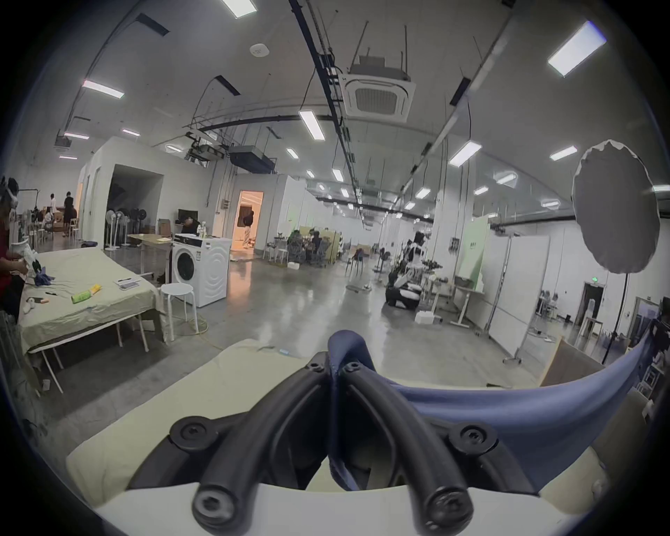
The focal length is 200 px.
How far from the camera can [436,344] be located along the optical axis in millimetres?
2365

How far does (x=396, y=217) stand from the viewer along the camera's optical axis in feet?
24.93

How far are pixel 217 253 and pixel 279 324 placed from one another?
46.95 inches

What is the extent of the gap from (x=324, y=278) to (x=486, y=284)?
12.948 ft

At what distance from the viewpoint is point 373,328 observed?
8.852 ft

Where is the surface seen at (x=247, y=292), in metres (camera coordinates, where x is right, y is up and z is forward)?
(-1.474, -0.398, 3.113)

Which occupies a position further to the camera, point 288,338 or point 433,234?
point 433,234

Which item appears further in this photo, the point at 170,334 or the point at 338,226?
the point at 338,226

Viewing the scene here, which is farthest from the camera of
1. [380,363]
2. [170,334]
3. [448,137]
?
[448,137]

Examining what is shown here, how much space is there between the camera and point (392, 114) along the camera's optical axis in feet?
8.22

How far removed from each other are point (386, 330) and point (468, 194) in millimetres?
5330

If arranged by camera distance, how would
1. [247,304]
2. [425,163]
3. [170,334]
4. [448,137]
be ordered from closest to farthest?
[170,334]
[247,304]
[448,137]
[425,163]

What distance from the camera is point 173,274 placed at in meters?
2.03

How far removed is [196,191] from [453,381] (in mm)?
8583

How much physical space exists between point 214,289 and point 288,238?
439.3 cm

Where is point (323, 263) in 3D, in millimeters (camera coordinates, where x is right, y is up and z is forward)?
(-425, 210, 7381)

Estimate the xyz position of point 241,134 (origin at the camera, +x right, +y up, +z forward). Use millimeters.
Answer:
(-3606, 5195, 5970)

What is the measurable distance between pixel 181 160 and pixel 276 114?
11.908 ft

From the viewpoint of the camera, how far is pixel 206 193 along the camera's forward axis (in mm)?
6345

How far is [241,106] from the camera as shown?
4754 millimetres

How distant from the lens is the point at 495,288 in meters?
2.79

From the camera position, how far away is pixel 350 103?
241.9 centimetres

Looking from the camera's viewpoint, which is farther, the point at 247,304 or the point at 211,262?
the point at 247,304
